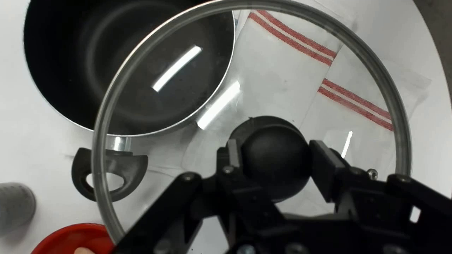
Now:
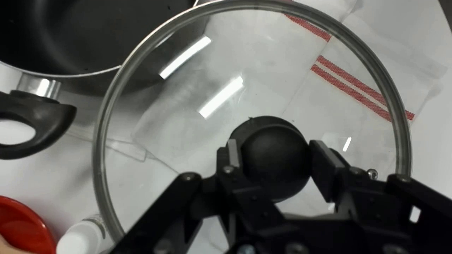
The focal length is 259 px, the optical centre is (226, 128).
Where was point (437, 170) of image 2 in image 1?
[427, 164]
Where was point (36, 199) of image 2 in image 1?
hidden
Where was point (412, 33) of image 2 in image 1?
[401, 50]
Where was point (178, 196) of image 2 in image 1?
on the gripper
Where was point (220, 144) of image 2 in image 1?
hidden
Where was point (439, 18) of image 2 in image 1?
[424, 35]
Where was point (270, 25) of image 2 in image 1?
[281, 56]
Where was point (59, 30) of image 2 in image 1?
[106, 81]
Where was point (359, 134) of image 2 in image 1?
[362, 142]
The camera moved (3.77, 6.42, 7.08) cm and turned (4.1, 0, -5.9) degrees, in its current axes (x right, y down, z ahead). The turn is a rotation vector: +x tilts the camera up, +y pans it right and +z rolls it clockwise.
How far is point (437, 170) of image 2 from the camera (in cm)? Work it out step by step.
In image 1: (427, 164)
Lens distortion: small
Corrected for the turn = (427, 164) rotated by (-4.1, 0, 5.9) degrees = (424, 204)
Parallax in y = 204 - 170 = 34 px
Pixels from centre = 204 - 128 = 76 px
Depth = (focal length × move down - pixels from centre × move ahead) / parallax = (259 × 6.42 - 76 × 7.08) / 34 = (1662.78 - 538.08) / 34 = 1124.7 / 34 = 33.1 cm
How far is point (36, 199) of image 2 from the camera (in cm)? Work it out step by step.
In image 1: hidden, so can't triangulate
Depth by eye ≈ 31.4 cm
